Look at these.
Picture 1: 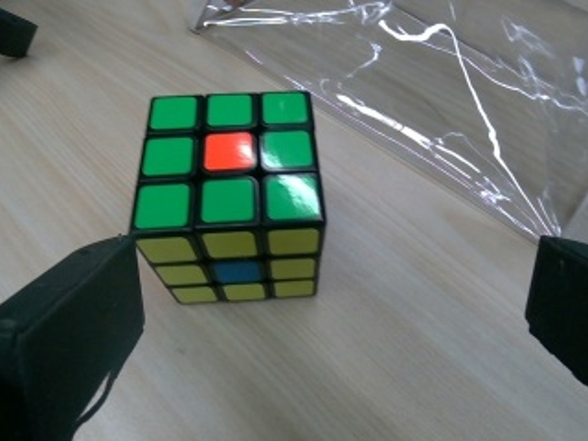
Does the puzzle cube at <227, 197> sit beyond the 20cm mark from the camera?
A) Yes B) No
B
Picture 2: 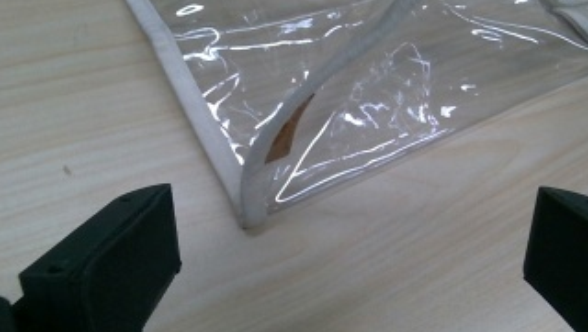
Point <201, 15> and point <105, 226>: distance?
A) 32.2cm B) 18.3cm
B
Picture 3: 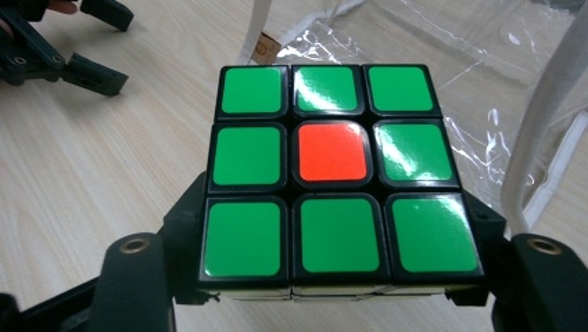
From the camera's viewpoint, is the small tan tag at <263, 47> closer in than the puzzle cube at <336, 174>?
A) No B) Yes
A
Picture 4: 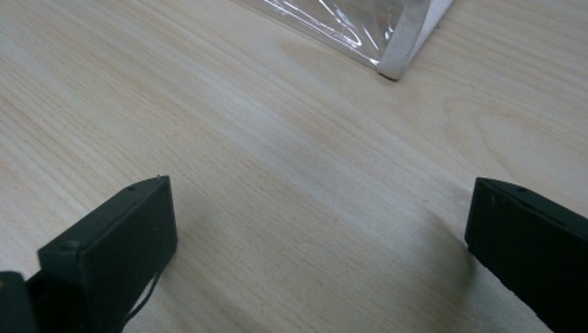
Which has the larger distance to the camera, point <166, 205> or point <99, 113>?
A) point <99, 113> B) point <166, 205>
A
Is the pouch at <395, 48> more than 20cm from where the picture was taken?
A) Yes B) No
B
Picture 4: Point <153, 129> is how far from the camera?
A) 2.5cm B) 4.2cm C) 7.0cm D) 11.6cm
D
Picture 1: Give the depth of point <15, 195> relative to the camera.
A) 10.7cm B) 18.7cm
B
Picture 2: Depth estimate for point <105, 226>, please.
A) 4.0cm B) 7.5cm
B
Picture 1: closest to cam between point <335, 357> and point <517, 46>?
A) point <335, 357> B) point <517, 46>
A
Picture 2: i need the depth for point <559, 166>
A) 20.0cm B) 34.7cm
A
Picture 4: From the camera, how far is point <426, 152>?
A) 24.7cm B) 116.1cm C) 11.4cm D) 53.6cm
C
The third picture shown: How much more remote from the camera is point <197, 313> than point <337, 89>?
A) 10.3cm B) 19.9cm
A
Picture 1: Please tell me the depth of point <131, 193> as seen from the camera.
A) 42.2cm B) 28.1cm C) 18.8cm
C
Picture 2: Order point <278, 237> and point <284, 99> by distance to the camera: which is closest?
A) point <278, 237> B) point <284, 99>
A
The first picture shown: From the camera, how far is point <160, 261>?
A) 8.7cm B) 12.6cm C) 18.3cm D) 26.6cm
B
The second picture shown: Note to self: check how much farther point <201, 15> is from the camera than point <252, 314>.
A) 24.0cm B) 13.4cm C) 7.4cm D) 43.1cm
C
